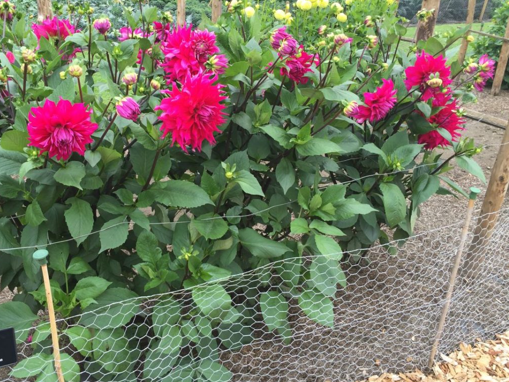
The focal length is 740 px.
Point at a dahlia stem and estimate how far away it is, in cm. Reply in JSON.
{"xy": [24, 81], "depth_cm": 219.4}
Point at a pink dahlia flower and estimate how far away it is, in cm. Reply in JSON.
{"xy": [192, 111], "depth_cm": 194.9}
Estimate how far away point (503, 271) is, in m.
3.231
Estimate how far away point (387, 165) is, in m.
2.496
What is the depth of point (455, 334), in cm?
286.4
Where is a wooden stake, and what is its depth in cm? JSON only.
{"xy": [452, 276], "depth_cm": 264.8}
